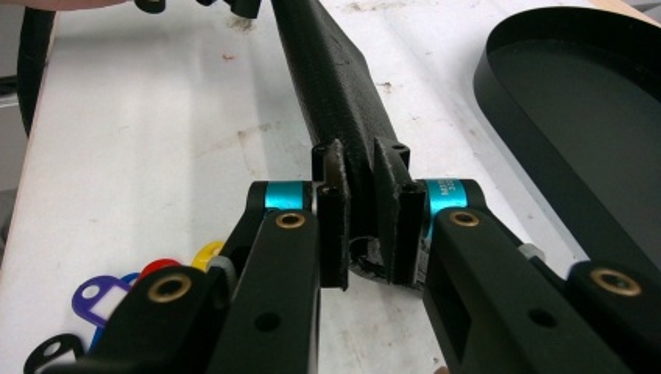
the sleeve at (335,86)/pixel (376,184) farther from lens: the sleeve at (335,86)
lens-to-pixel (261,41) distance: 30 cm
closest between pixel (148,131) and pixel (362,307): pixel (362,307)
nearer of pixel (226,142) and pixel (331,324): pixel (331,324)
